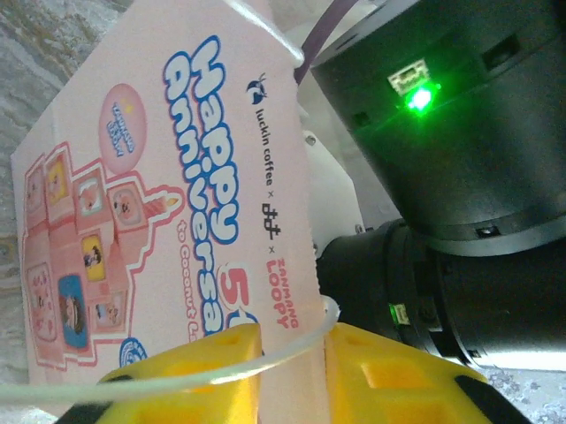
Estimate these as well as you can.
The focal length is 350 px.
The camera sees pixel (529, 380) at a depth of 0.598 m.
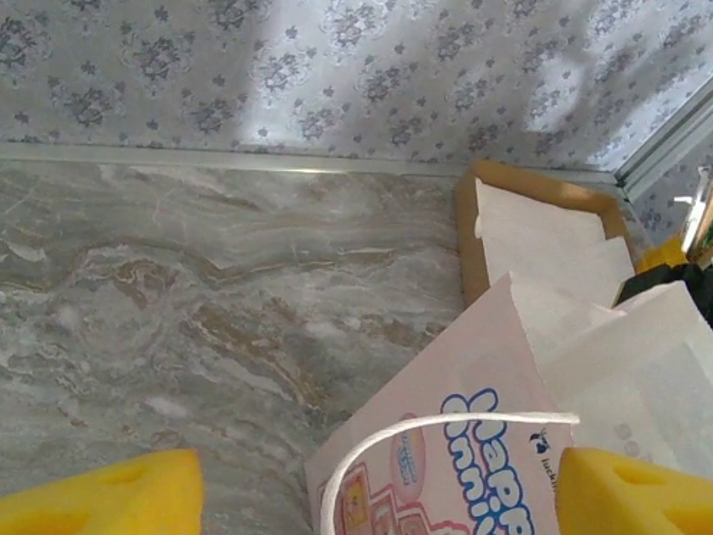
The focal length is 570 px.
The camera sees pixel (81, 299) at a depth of 0.476 m.
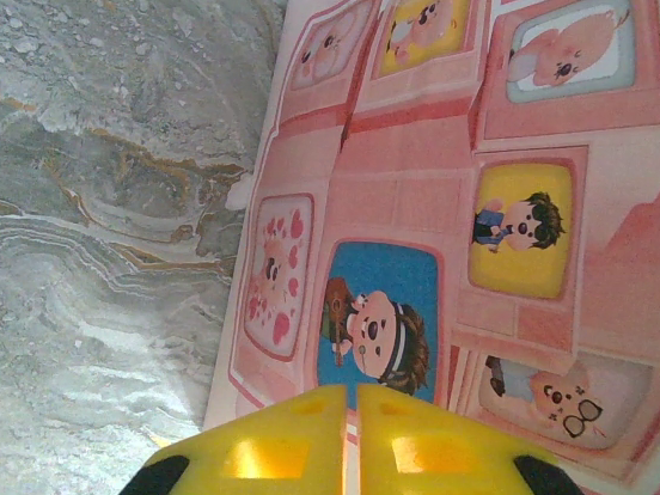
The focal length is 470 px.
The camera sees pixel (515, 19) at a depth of 0.107 m.
